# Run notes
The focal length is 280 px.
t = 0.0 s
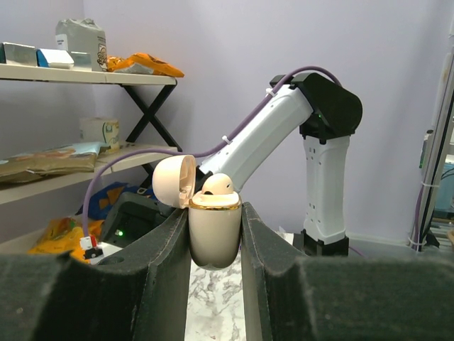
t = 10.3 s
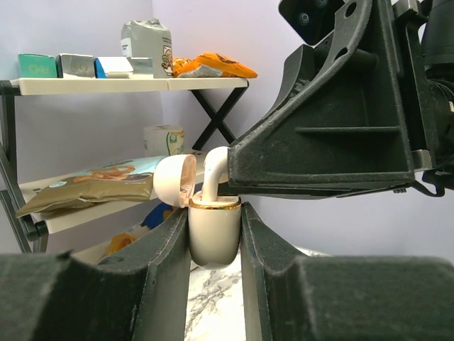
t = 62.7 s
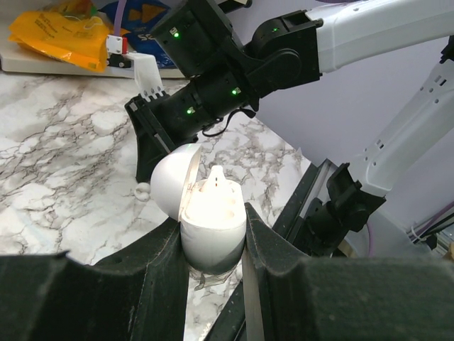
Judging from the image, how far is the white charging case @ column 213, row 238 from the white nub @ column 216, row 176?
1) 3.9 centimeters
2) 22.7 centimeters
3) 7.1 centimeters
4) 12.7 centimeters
1)
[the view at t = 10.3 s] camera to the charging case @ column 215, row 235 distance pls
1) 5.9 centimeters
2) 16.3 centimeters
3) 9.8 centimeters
3)
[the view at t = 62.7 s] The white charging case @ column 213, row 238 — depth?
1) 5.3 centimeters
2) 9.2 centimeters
2)
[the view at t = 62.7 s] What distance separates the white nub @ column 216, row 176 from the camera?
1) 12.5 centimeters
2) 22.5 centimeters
1)
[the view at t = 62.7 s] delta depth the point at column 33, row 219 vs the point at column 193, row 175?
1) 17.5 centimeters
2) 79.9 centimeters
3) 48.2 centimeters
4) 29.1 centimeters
1)
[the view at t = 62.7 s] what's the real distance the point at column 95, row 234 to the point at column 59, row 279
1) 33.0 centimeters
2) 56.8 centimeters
1)
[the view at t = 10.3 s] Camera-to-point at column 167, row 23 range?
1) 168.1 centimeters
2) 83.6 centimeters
2)
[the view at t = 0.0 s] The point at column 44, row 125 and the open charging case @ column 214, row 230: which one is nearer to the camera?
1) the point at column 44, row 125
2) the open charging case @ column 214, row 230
2)
